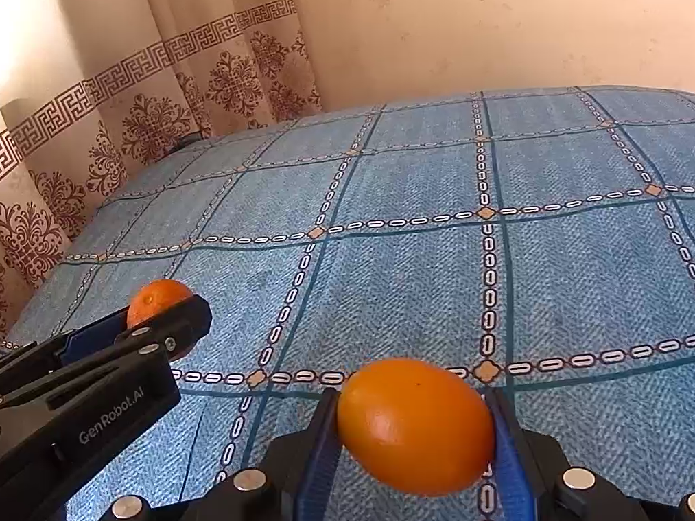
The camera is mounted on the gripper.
**Question:** How wide is the orange fruit at (413, 422) from the gripper's point of view?
A: 4.6 inches
B: 2.8 inches
C: 1.6 inches
**Answer:** C

**Question:** What depth does the camera see the orange fruit at (413, 422) at?
A: 0.8 inches
B: 3.9 inches
C: 2.3 inches
D: 1.3 inches
**Answer:** B

**Question:** Give an estimate of the distance between the orange fruit at (413, 422) and the blue checked cover at (512, 239).
A: 4.2 inches
B: 2.4 inches
C: 7.5 inches
D: 1.3 inches
**Answer:** C

